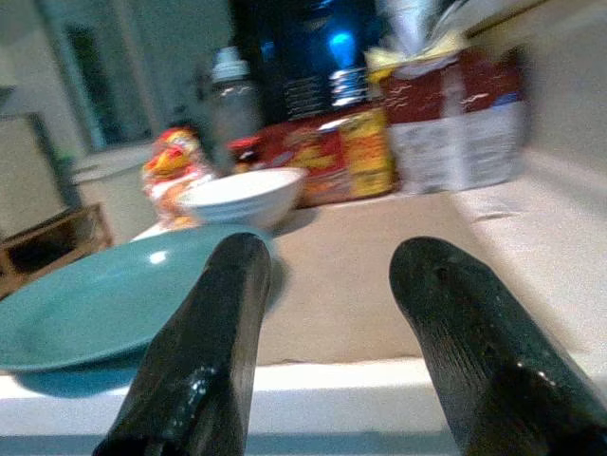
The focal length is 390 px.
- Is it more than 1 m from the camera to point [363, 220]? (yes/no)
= no
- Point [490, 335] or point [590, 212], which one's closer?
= point [490, 335]
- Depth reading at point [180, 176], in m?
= 0.563
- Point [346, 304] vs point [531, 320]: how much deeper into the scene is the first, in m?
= 0.200
